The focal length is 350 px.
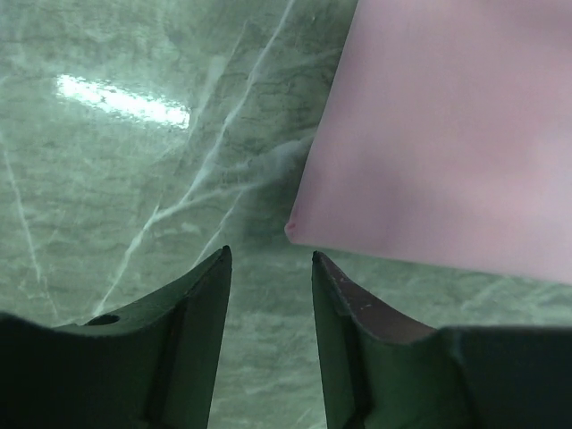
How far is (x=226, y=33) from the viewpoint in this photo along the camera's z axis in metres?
0.124

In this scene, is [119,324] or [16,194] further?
[16,194]

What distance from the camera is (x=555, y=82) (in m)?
0.136

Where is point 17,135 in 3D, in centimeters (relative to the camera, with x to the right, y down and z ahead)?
(-10.5, -3.2, 13.6)

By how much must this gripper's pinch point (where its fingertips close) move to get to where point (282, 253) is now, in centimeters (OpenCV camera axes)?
(0.5, 0.1, 2.9)

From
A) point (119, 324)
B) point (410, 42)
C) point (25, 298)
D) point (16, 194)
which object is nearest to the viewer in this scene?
point (119, 324)

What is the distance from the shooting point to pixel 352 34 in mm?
128

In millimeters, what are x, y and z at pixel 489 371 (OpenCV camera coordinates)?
(18, 14, 31)

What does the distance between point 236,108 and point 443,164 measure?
91 millimetres

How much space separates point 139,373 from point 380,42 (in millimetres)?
130

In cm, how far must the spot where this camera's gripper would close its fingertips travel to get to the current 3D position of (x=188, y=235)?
4.5

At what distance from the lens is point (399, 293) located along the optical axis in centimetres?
20.1

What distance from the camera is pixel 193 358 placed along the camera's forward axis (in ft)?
0.302

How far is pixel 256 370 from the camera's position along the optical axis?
227 millimetres

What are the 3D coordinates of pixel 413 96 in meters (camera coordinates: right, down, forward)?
(0.051, -0.047, 0.137)

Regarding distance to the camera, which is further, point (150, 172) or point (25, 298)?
point (25, 298)

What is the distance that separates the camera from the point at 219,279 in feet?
0.410

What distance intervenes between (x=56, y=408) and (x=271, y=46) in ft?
0.404

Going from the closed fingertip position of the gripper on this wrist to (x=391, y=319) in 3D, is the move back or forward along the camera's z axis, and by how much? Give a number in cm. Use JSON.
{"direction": "back", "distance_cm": 7.1}

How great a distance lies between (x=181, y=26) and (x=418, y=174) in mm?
111

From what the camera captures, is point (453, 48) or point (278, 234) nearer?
point (453, 48)

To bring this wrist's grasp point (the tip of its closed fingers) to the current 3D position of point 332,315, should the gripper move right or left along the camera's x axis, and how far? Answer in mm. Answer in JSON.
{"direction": "right", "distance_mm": 18}

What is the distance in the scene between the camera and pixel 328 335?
9.4 cm

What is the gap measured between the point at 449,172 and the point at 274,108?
8.0 cm

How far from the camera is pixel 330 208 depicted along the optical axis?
159 mm

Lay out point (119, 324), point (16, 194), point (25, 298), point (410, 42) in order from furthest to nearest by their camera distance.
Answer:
point (25, 298), point (16, 194), point (410, 42), point (119, 324)

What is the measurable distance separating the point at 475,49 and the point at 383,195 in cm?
6.5
